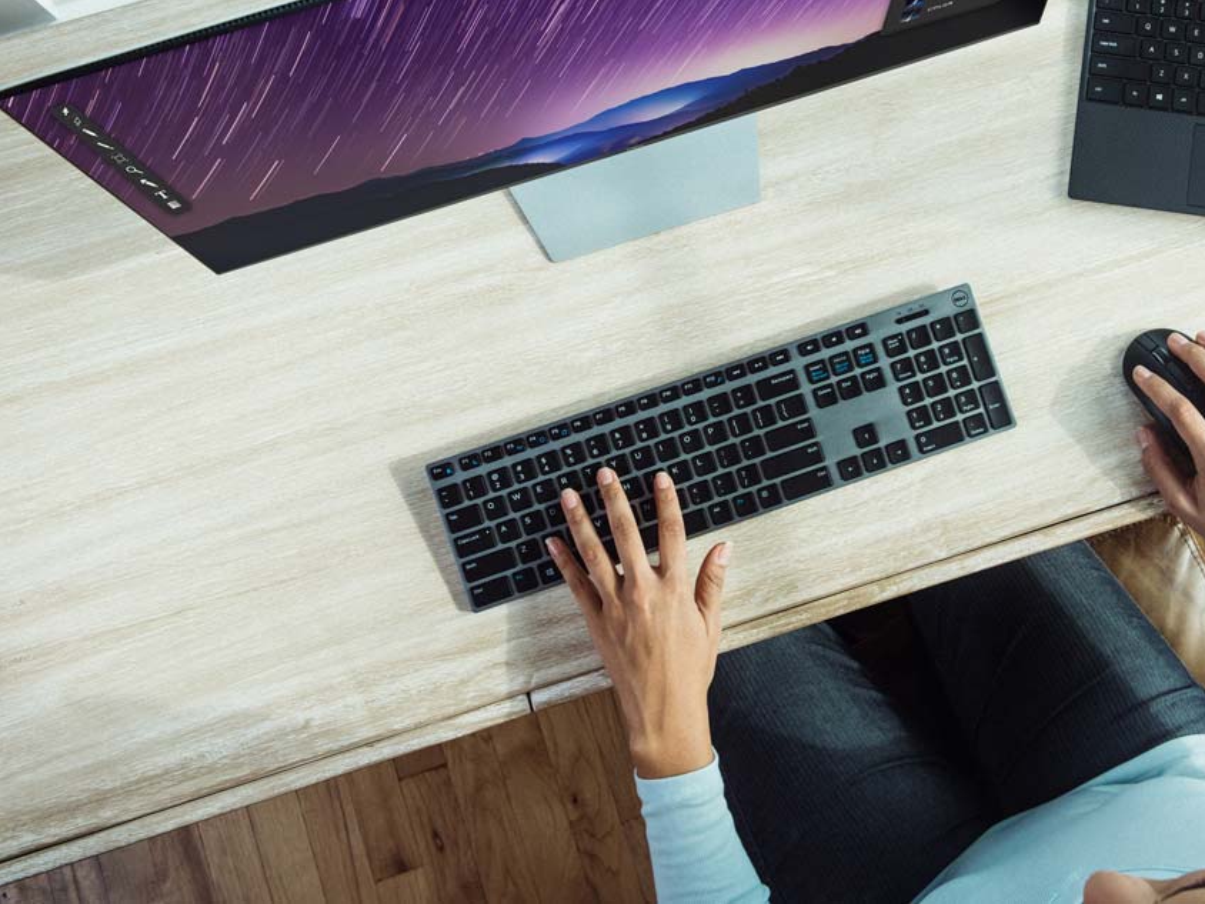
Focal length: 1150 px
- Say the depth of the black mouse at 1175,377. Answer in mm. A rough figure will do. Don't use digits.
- Eight hundred fifty-four millimetres.
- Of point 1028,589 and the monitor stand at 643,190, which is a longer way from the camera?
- Point 1028,589.
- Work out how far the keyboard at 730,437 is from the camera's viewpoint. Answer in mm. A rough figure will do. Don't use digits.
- Eight hundred sixty-nine millimetres.
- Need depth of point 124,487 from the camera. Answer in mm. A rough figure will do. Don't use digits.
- Eight hundred seventy-seven millimetres.
